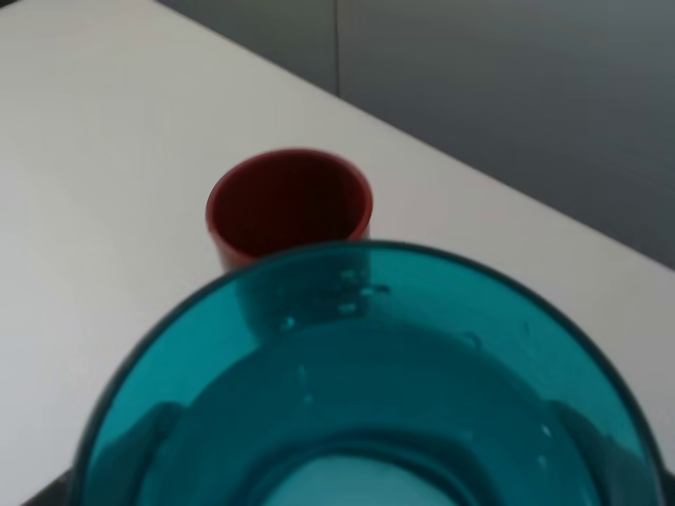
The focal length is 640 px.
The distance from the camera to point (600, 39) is 469 mm.
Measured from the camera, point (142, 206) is 433 mm away.
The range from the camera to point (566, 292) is 372 mm.
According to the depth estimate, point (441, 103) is 603 mm from the camera.
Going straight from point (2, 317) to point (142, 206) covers 109 mm.
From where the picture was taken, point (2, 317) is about 379 mm away.
